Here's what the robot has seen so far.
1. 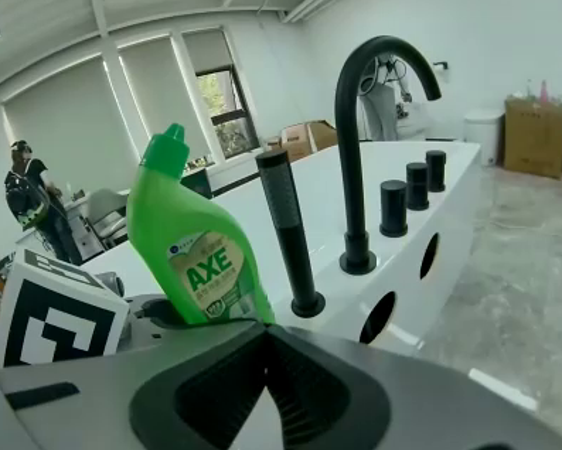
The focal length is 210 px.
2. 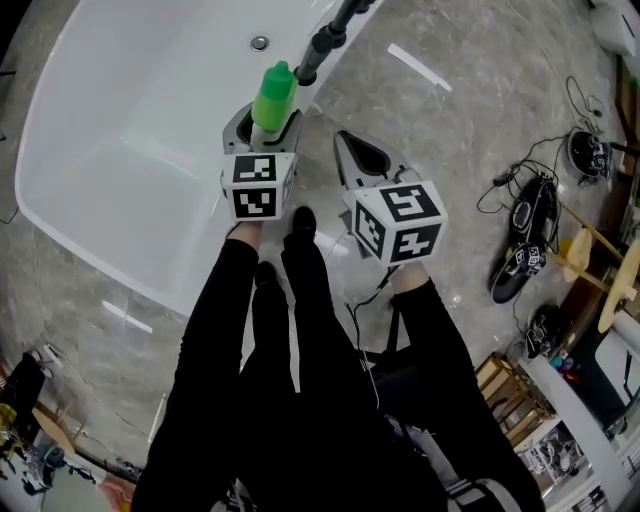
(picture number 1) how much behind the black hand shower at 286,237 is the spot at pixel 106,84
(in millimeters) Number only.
1778
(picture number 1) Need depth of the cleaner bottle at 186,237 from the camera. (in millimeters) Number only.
139
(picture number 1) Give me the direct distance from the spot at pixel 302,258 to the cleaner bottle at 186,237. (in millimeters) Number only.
116
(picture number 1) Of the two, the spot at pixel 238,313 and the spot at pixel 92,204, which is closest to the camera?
spot at pixel 238,313
